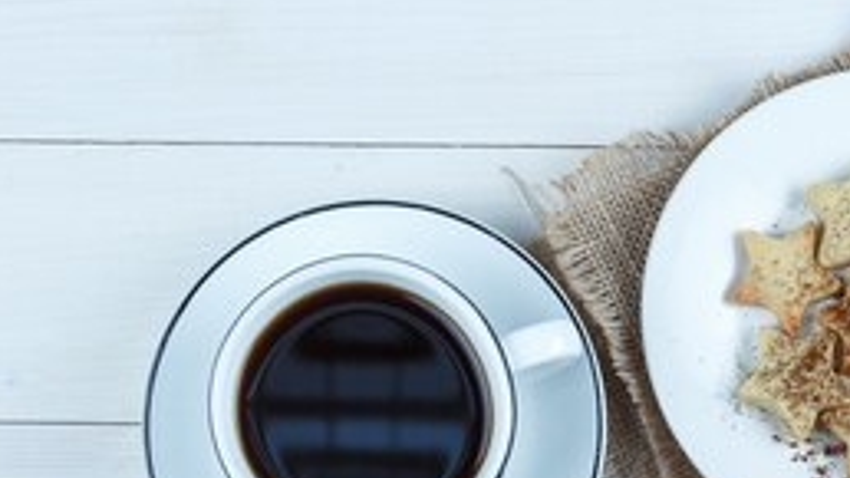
* **camera range to pixel [4, 400]:** 1104 millimeters.
* **the white coffee cup at [453, 321] distance from pixel [4, 400]:** 194 millimeters.
* **viewer distance to the white coffee cup at [453, 321]:** 1009 millimeters.
* **camera range to pixel [518, 285]:** 1055 millimeters.
* **viewer distance to pixel [370, 288]:** 1012 millimeters.
